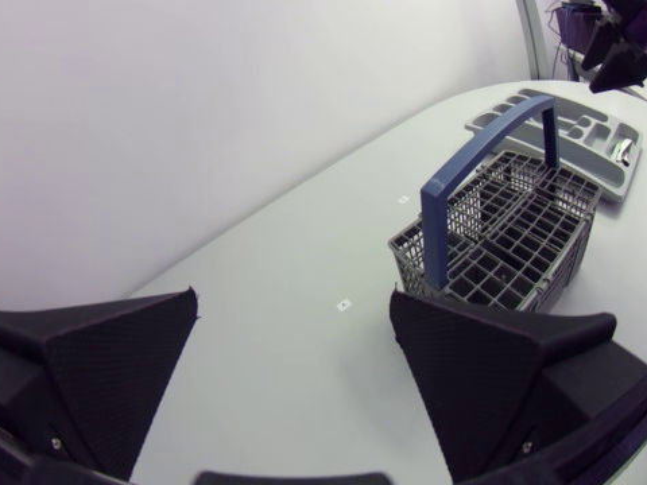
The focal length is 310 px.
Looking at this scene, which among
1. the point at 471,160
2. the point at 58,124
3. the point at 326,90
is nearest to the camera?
the point at 471,160

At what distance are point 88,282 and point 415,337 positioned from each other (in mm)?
762

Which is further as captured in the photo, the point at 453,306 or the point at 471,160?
the point at 471,160

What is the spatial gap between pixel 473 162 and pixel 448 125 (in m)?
0.58

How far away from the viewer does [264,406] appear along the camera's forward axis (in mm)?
333

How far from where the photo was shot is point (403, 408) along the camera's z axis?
28.0cm

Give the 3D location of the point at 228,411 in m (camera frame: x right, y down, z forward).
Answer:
(-0.116, 0.222, 0.339)

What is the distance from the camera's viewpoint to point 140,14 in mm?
389

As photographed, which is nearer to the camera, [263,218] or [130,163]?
[130,163]

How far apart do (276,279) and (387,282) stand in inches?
7.36

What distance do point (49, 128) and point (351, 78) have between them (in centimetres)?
70.8

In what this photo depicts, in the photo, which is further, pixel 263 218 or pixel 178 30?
pixel 263 218

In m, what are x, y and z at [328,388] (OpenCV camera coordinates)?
(0.009, 0.171, 0.329)

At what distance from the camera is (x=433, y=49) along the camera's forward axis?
75.6cm

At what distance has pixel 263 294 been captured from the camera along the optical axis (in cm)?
48.8

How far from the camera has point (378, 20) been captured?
639mm

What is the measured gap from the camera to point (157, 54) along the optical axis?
0.45m

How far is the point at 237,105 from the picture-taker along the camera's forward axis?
0.58 m

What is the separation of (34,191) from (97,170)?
168 millimetres

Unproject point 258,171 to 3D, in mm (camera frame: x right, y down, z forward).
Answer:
(-149, -162, 674)

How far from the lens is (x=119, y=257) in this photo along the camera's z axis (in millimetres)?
591

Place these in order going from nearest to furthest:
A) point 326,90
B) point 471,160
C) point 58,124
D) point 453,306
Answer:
point 453,306 < point 471,160 < point 58,124 < point 326,90

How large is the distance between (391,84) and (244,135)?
1.416 ft
